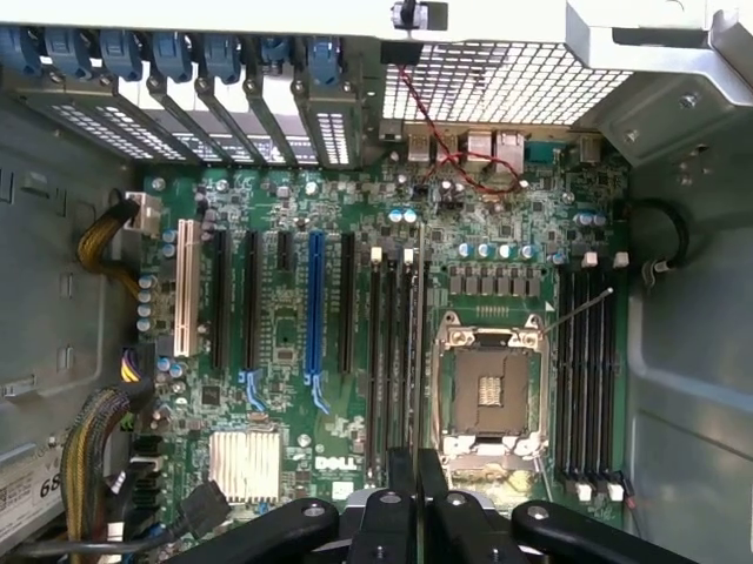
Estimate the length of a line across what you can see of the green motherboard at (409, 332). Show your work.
Real size ≈ 31.6 cm
Opposite edges: (142, 329), (625, 335)
Size in pixels = √((625 − 142)² + (335 − 329)²) = 483 px
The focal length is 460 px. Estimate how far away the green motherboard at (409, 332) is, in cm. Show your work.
Depth = focal length × real size / size in pixels = 460 × 31.6 / 483 = 30.1 cm
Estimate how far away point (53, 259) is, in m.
0.231
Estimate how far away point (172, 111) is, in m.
0.216
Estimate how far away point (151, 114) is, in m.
0.219
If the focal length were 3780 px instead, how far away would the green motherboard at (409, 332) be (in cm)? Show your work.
Depth = focal length × real size / size in pixels = 3780 × 31.6 / 483 = 247.3 cm
